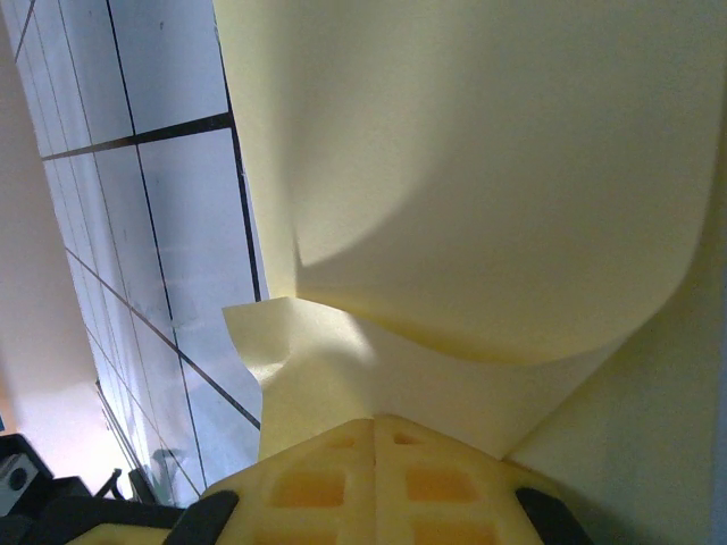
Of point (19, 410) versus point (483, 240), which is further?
point (19, 410)

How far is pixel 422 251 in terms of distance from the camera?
2.95 inches

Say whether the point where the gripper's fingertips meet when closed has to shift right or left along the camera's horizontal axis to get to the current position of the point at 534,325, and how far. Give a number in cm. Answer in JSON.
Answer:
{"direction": "right", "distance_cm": 2.1}

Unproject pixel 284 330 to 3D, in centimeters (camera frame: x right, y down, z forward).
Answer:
(-2.0, 1.3, 11.2)

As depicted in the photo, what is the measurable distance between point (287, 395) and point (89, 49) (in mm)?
210

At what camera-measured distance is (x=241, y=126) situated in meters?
0.11

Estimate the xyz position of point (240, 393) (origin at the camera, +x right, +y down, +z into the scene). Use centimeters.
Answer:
(-4.5, 4.2, 16.3)

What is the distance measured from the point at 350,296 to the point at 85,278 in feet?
1.47

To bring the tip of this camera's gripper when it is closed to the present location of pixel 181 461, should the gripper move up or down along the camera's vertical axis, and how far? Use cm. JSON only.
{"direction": "down", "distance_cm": 8.3}

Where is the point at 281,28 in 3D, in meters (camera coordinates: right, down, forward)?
(-0.017, -0.051, 0.091)

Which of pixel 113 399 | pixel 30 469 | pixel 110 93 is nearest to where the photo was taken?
pixel 30 469

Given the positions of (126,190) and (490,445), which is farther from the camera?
(126,190)

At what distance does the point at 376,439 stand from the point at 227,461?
146 mm

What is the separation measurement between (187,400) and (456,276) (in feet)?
0.66

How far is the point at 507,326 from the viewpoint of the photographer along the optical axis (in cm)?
6.5

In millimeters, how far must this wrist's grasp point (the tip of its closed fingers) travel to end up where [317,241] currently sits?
44

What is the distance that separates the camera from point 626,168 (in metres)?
0.05

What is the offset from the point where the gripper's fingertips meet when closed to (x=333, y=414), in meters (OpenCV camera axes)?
(-0.009, -0.002, 0.013)

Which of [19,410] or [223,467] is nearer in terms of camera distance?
[223,467]

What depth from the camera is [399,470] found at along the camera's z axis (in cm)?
6.9

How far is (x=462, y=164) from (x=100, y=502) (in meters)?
0.12

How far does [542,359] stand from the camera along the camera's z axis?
0.201 ft

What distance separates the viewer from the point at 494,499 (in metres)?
0.06

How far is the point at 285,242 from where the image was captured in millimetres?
108

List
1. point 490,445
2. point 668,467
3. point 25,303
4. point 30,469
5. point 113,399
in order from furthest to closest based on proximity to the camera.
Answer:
1. point 25,303
2. point 113,399
3. point 30,469
4. point 490,445
5. point 668,467

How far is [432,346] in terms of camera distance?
0.08m

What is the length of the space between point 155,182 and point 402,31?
149mm
